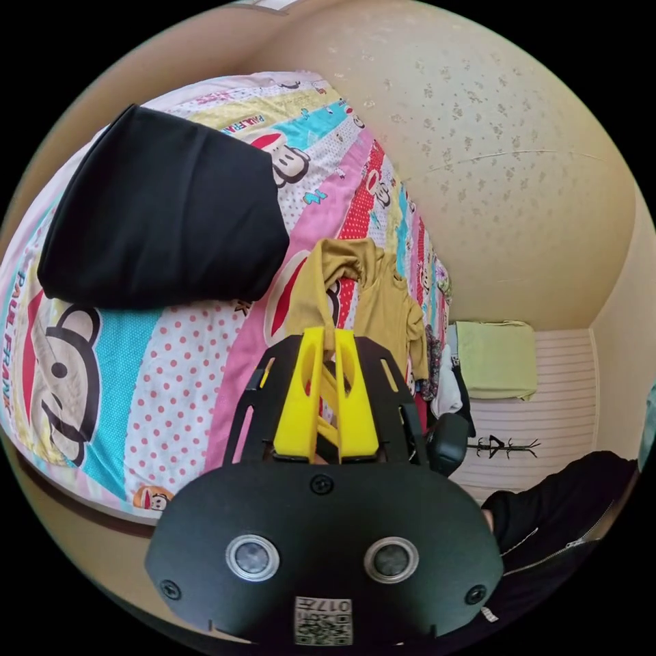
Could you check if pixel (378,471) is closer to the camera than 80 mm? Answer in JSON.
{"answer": true}

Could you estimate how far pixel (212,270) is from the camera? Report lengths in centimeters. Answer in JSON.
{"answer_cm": 23.5}

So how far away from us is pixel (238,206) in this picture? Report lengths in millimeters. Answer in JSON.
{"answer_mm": 236}

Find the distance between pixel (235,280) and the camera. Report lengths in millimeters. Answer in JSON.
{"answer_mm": 268}

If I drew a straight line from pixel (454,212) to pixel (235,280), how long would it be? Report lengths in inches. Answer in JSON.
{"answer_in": 75.3}

